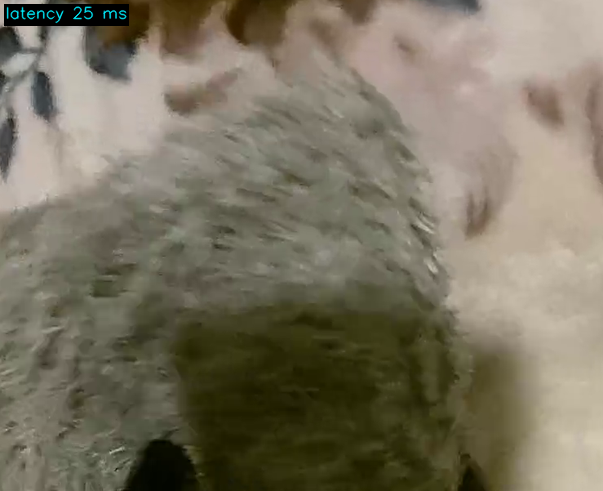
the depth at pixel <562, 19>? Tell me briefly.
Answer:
Looks like 12.8 centimeters.
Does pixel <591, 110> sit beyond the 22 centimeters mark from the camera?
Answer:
No
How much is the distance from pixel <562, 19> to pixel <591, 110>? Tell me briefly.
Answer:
About 3.0 centimeters.
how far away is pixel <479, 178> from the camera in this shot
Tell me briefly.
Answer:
Around 13.9 centimeters.
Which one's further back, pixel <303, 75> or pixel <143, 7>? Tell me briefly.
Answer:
Pixel <143, 7> sits farther back.
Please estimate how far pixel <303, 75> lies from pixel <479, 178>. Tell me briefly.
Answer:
Roughly 6.5 centimeters in a straight line.
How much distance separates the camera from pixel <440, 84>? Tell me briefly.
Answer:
14.2 centimeters.
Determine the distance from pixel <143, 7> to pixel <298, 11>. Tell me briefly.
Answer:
Roughly 7.1 centimeters in a straight line.
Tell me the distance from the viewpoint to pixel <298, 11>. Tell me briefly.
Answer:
That's 16.0 centimeters.
